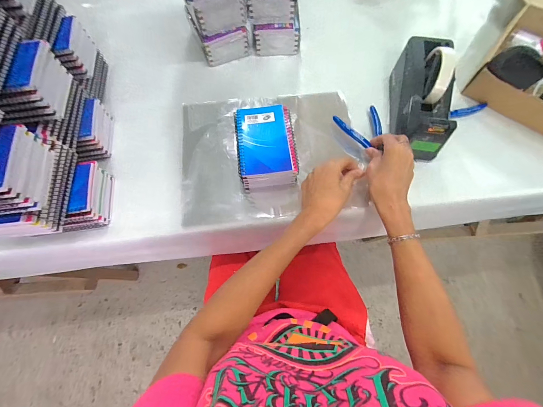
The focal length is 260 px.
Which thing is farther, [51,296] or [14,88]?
[51,296]

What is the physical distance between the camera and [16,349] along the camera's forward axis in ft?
3.300

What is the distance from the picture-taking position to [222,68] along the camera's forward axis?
55.4 centimetres

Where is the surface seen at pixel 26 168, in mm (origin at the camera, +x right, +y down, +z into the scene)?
(-293, -42, 307)

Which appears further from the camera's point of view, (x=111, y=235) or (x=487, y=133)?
(x=487, y=133)

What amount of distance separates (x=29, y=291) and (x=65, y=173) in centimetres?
95.6

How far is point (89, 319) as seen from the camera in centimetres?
109.1

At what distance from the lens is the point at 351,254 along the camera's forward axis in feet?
4.003

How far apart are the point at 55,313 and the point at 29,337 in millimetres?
122

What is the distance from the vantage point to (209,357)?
30.4cm

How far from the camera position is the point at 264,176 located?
45.2 centimetres

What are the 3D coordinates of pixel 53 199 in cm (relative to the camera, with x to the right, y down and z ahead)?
(-30.1, -0.5, 35.5)

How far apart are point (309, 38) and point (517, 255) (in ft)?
4.188

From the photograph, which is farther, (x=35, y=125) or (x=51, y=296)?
(x=51, y=296)

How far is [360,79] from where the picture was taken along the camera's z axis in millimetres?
533

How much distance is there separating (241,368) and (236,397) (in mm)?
30

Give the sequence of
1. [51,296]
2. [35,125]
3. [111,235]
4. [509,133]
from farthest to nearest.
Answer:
[51,296], [509,133], [111,235], [35,125]

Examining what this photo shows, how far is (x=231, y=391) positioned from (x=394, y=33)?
717mm

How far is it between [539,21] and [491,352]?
1159mm

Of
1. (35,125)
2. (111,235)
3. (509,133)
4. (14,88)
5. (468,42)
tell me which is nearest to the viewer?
(14,88)

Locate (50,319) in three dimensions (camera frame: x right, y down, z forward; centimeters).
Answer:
(-90.4, 47.7, 105.4)

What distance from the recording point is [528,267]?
1.103 metres

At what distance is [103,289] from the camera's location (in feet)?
3.678
